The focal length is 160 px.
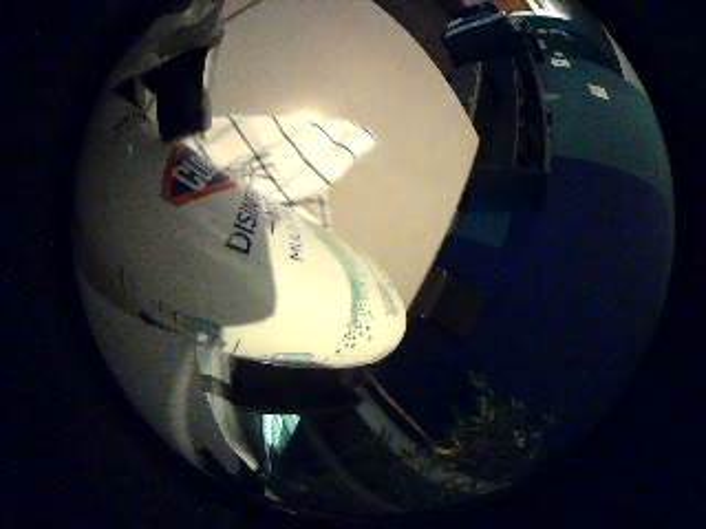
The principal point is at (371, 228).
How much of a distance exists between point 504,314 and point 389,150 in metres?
1.457

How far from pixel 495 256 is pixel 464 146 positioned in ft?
3.591

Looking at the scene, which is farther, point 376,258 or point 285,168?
point 376,258

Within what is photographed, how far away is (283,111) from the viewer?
223 mm

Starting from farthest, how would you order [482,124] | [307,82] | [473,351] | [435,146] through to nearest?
[482,124], [473,351], [435,146], [307,82]

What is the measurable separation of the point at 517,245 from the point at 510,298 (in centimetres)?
42.5

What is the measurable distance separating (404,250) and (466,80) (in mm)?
1799

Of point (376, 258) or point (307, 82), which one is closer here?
point (307, 82)

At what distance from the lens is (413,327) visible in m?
1.422

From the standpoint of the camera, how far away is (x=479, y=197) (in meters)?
1.185

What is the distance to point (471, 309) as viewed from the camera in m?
1.111

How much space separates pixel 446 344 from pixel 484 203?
125.9 centimetres

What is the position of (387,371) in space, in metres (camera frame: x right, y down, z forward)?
(0.133, 1.597, 1.347)

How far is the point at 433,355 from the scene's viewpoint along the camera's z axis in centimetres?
116.8

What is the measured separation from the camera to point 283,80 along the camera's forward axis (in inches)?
8.15

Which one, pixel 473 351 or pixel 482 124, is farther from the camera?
pixel 482 124

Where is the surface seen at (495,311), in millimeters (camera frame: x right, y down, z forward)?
(960, 731, 1017)

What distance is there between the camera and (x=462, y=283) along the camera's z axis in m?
1.245

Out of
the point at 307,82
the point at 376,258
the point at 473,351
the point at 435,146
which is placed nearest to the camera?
the point at 307,82

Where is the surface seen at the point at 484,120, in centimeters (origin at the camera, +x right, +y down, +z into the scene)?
(99.0, -90.4, 117.0)

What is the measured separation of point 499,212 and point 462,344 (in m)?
1.201

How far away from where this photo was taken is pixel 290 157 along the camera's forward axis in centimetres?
21.3

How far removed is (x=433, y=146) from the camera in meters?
0.439
